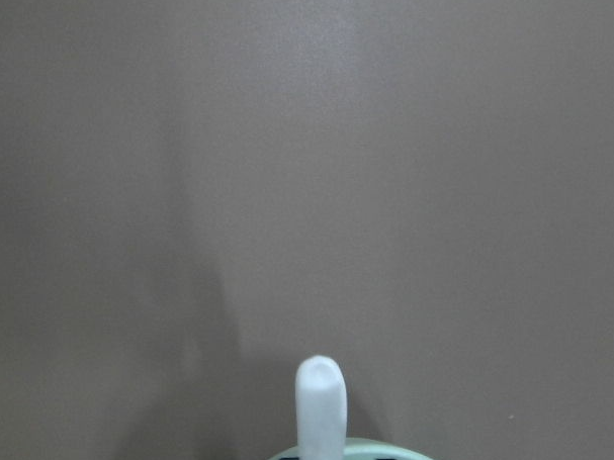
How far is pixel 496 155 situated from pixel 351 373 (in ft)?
0.490

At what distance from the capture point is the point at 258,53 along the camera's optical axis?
23.8 cm

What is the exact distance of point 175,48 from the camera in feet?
0.743

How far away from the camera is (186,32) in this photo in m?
0.229

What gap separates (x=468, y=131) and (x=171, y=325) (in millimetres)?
192

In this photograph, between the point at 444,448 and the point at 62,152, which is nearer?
the point at 62,152

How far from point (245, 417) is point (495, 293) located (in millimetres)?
151

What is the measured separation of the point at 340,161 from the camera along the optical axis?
246 millimetres

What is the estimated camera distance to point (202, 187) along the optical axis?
22.5 centimetres

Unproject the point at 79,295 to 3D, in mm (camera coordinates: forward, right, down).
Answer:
(206, -100, 29)

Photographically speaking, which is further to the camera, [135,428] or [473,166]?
[473,166]

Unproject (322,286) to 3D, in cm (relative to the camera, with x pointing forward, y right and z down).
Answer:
(23.7, 0.8, 2.9)

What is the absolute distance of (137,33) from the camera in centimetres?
22.2

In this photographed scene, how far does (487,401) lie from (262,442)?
0.125 m

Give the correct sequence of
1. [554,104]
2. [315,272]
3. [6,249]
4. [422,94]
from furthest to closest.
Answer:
1. [554,104]
2. [422,94]
3. [315,272]
4. [6,249]

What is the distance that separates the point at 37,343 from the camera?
0.656ft

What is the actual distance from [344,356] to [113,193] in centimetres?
13.6

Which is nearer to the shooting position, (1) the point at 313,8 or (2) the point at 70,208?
(2) the point at 70,208

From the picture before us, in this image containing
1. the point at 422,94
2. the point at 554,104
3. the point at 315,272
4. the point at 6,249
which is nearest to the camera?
the point at 6,249

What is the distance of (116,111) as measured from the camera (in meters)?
0.217

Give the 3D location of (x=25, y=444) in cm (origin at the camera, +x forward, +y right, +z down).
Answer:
(19.5, -11.8, 9.0)

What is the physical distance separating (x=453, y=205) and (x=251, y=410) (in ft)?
0.499

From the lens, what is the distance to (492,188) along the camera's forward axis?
271mm
